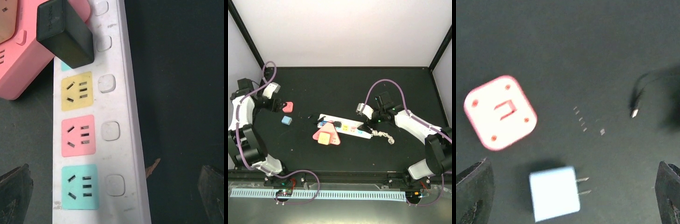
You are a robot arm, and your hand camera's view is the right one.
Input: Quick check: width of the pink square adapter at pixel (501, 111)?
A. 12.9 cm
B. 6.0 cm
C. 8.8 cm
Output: B
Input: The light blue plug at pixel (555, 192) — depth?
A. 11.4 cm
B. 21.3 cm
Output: B
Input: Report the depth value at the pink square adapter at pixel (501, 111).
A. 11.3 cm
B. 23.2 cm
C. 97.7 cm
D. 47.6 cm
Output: B
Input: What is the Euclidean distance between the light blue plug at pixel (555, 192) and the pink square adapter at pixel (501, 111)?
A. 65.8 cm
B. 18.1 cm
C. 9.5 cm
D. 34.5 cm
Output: C
